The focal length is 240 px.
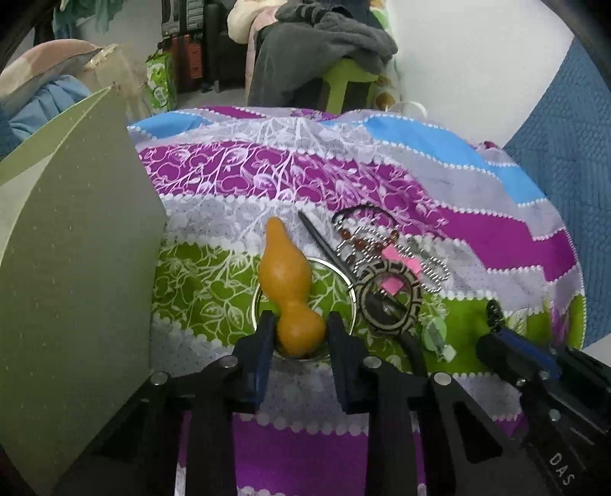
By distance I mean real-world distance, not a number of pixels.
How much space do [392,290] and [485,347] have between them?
2.85 inches

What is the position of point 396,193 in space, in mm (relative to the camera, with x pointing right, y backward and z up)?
(83, -187, 54)

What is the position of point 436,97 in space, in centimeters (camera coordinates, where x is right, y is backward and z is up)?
(36.9, -45.4, 43.1)

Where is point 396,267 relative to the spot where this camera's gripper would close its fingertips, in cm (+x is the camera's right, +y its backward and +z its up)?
(6.1, -1.2, 2.7)

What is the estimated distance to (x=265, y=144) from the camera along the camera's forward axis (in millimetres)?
194

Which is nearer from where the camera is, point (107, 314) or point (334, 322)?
point (107, 314)

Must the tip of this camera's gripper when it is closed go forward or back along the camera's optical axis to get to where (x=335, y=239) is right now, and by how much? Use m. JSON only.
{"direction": "forward", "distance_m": 0.036}

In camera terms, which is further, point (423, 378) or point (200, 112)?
point (200, 112)

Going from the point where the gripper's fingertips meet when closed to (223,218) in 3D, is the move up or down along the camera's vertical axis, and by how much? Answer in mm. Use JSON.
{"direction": "up", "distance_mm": 61}

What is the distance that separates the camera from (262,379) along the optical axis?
0.08m

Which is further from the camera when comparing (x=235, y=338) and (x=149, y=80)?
(x=149, y=80)

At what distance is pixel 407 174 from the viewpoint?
0.18m

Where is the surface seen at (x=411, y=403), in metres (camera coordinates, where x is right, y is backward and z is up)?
(0.038, -0.063, -0.051)

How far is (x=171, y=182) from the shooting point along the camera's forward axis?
0.17 meters

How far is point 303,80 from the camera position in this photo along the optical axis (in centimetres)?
46.0

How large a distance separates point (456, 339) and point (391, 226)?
106mm

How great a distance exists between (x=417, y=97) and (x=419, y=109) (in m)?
0.23

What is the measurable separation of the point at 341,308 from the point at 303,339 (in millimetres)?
41

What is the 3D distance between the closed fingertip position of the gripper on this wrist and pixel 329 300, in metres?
0.02

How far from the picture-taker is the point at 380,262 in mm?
142

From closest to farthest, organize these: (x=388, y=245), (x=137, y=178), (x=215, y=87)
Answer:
(x=137, y=178) → (x=388, y=245) → (x=215, y=87)

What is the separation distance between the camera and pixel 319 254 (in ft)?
0.51

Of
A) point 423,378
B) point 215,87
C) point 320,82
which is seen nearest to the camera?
point 423,378

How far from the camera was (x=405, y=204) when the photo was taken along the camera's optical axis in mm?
184

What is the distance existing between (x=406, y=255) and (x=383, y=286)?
0.04 meters

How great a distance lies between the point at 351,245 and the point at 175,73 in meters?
1.49

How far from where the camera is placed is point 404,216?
187 mm
